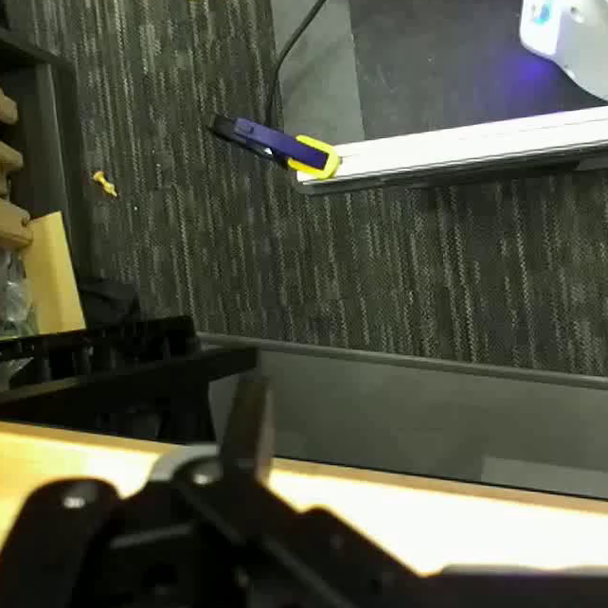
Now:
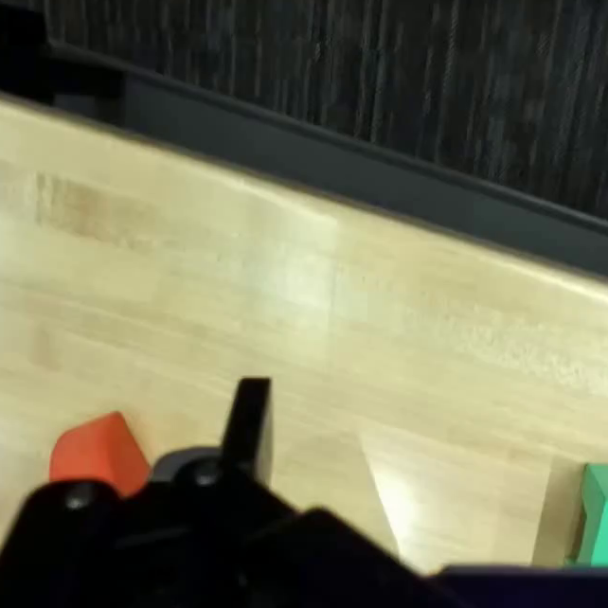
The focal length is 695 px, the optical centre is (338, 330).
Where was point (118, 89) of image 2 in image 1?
[254, 361]
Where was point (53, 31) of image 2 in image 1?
[199, 326]
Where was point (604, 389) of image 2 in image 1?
out of view
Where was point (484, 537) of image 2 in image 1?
out of view
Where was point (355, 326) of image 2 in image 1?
hidden
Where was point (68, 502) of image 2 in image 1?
on the gripper
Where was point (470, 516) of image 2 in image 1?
out of view
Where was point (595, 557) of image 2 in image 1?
out of view
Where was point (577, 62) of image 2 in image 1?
out of view
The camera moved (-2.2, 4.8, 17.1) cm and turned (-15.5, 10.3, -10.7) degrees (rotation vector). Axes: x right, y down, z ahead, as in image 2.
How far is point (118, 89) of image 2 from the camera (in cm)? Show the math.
Same point in image 1: (254, 361)
Lens distortion: small
Without the rotation = (254, 361) rotated by (15.5, -10.3, 10.7) degrees = (132, 138)
Shift in y = 138 - 89 = 49 px
Pixels from centre = 138 - 330 = -192 px
Depth = (focal length * move down - pixels from centre * move ahead) / shift = (695 * 4.8 - (-192) * 17.1) / 49 = (3336 - (-3283.2)) / 49 = 6619.2 / 49 = 135.1 cm
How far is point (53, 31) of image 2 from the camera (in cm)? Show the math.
Same point in image 1: (199, 326)
Lens distortion: small
Without the rotation = (199, 326) rotated by (15.5, -10.3, 10.7) degrees = (75, 86)
Shift in y = 86 - 31 = 55 px
Pixels from centre = 86 - 330 = -244 px
Depth = (focal length * move down - pixels from centre * move ahead) / shift = (695 * 4.8 - (-244) * 17.1) / 55 = (3336 - (-4172.4)) / 55 = 7508.4 / 55 = 136.5 cm
